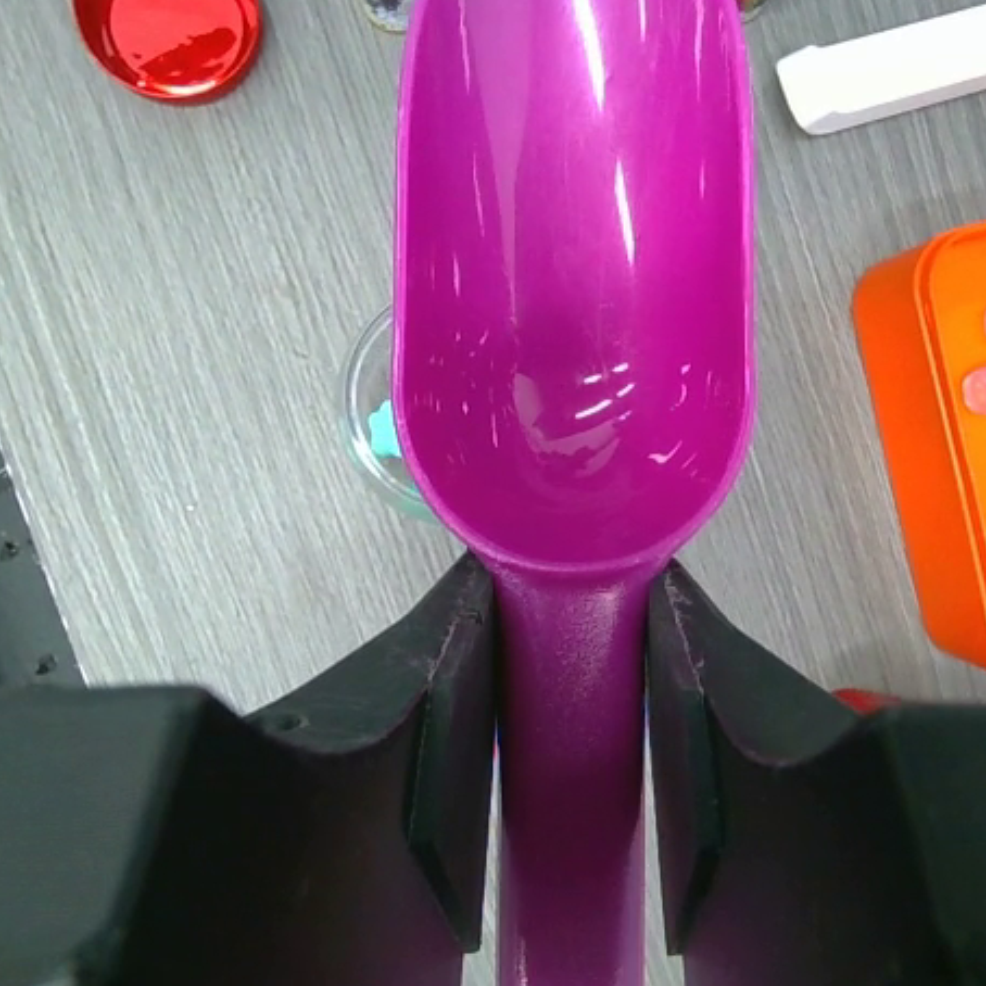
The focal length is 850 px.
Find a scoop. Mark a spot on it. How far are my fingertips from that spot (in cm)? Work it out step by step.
Where the fingertips would meet: pixel (575, 578), depth ≈ 14.9 cm
Scoop: pixel (572, 259), depth ≈ 15.3 cm
Ahead = object depth − fingertip depth = 15.3 − 14.9 = 0.4 cm
Right of the fingertips ≈ -0.1 cm
Down from the fingertips ≈ -5.7 cm
Total distance = √(ahead² + right² + down²) = √(0.4² + (-0.1)² + (-5.7)²) = 5.7 cm
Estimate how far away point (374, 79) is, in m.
0.337
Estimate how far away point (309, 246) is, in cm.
33.4
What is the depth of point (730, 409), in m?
0.135
